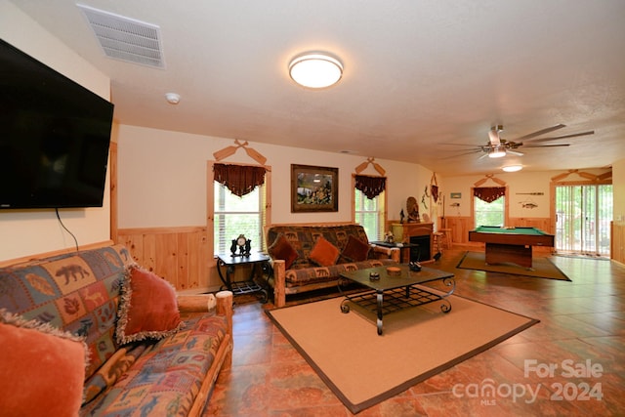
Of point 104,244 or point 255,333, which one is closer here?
point 104,244

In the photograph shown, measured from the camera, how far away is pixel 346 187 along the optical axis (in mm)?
5180

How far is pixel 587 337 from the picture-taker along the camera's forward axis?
2447mm

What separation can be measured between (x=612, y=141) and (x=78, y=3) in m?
6.70

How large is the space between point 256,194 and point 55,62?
2864 millimetres

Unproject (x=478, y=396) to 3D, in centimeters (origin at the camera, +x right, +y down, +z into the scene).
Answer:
(114, 130, 172)

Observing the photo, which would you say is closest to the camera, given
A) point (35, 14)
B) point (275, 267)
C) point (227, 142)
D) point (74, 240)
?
point (35, 14)

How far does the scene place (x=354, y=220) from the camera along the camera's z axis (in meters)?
5.26

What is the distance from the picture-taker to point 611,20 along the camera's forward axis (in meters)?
1.47

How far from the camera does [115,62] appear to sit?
1897mm

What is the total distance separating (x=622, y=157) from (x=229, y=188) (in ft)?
26.5

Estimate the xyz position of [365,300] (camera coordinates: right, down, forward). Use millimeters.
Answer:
(709, 1223, 3328)

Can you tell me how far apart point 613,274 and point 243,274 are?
22.3 ft

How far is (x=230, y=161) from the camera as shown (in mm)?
4027

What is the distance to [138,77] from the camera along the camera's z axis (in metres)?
2.14

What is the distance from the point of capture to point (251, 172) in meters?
4.11

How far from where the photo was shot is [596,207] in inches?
267

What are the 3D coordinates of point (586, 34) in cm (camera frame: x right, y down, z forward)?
(173, -110, 158)

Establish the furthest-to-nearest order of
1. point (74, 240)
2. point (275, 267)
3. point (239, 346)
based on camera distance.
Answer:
point (275, 267) > point (239, 346) > point (74, 240)

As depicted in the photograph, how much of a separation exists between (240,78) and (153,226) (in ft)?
8.30

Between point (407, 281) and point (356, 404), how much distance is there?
58.6 inches

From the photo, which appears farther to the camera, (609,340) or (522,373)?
(609,340)

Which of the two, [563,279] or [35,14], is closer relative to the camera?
[35,14]
